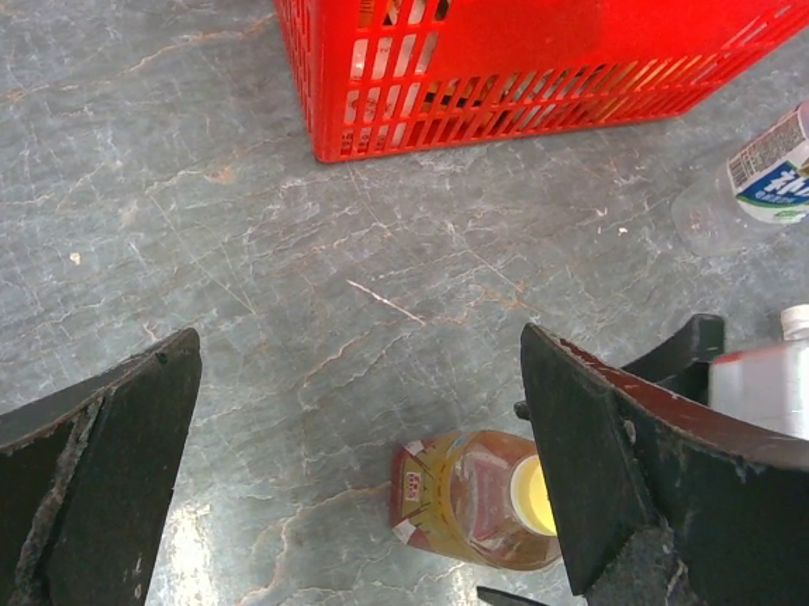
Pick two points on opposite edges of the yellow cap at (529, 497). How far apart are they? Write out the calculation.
Actual size ≈ 2.8 cm
Edge pixels: (521, 461), (538, 533)
Size in pixels = √((538 - 521)² + (533 - 461)²) = 74 px
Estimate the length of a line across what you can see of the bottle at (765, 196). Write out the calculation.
Actual size ≈ 6.8 cm
Edge pixels: (733, 153), (785, 224)
Size in pixels = √((785 - 733)² + (224 - 153)²) = 88 px
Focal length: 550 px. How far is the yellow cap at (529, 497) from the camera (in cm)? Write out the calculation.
Distance from the camera = focal length × actual size / size in pixels = 550 × 2.8 / 74 = 20.8 cm
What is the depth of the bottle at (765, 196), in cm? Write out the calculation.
Distance from the camera = focal length × actual size / size in pixels = 550 × 6.8 / 88 = 42.5 cm
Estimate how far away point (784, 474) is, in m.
0.055
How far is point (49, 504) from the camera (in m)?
0.080
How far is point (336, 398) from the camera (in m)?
0.393
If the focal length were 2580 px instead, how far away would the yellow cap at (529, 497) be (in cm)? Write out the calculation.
Distance from the camera = focal length × actual size / size in pixels = 2580 × 2.8 / 74 = 97.6 cm
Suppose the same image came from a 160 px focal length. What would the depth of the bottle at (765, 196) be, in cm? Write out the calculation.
Distance from the camera = focal length × actual size / size in pixels = 160 × 6.8 / 88 = 12.4 cm
